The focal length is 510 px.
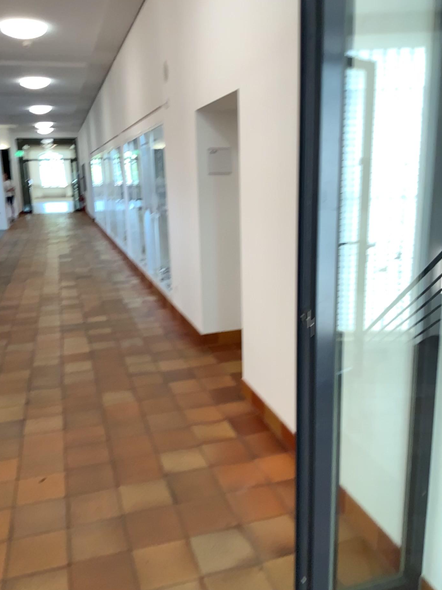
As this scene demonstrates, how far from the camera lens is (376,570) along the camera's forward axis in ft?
6.86

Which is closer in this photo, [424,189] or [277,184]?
[424,189]

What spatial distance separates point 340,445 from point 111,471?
1294 mm

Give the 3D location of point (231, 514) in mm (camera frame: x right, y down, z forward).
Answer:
(53, 1060, 2484)

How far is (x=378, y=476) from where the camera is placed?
2.08 m

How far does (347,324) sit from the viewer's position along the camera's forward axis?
7.24 feet

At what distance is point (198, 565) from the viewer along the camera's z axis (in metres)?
2.16

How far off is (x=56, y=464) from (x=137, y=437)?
1.68ft

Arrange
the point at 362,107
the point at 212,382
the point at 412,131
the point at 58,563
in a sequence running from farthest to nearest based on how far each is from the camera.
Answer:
1. the point at 212,382
2. the point at 58,563
3. the point at 362,107
4. the point at 412,131

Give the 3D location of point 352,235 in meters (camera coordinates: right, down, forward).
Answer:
(0.52, -0.24, 2.03)

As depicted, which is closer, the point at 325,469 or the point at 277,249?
the point at 325,469

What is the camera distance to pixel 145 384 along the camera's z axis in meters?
4.04

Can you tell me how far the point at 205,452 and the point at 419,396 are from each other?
165 centimetres

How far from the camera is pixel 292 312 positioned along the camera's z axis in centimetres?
275

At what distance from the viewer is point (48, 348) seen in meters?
4.93

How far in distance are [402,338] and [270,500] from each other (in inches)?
49.6

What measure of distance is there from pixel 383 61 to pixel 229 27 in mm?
1775

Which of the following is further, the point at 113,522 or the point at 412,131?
the point at 113,522

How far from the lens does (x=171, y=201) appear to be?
4867 mm

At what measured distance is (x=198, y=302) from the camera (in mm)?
4756

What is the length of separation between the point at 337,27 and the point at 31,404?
3.34 metres

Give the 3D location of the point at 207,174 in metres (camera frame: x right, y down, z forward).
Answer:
(-0.12, -1.07, 4.55)

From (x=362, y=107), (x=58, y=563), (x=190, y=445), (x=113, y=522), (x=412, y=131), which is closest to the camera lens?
(x=412, y=131)
